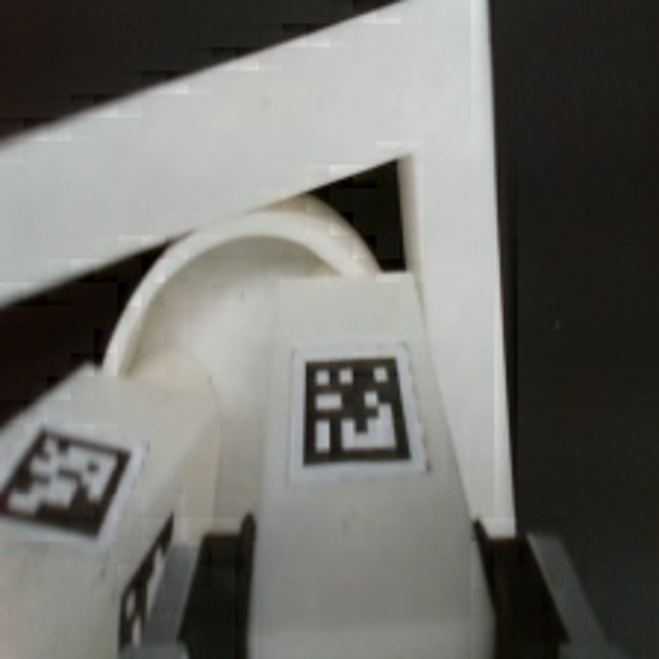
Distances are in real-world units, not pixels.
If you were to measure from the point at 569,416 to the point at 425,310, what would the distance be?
0.074 meters

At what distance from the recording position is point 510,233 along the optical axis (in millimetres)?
154

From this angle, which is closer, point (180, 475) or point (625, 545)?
point (180, 475)

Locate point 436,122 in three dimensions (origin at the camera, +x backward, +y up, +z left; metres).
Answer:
(-0.119, 0.029, -0.026)

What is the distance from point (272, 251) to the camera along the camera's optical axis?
14.4 cm

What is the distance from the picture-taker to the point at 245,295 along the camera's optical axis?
14.8cm

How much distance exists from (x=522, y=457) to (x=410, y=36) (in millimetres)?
99

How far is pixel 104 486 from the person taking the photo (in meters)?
0.099

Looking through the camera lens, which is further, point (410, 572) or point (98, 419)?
point (98, 419)

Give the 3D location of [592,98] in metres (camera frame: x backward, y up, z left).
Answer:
(-0.147, 0.040, -0.082)

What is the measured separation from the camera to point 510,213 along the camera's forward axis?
0.502ft

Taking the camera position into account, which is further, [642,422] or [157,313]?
[642,422]

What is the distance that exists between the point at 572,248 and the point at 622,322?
0.025 metres

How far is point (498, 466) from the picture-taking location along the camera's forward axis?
135 millimetres

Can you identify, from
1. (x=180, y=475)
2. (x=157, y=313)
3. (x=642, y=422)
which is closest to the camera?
(x=180, y=475)

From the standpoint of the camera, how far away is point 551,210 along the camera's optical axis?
0.502 ft

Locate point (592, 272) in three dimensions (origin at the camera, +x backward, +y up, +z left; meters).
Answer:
(-0.157, 0.010, -0.087)

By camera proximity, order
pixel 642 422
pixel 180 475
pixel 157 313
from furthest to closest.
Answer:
pixel 642 422 > pixel 157 313 > pixel 180 475

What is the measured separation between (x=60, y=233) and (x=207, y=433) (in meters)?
0.047

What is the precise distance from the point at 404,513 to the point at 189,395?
0.254ft

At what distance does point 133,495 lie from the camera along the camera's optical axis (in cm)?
10.0

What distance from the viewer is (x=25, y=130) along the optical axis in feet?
0.472

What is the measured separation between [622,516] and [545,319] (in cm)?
5.6
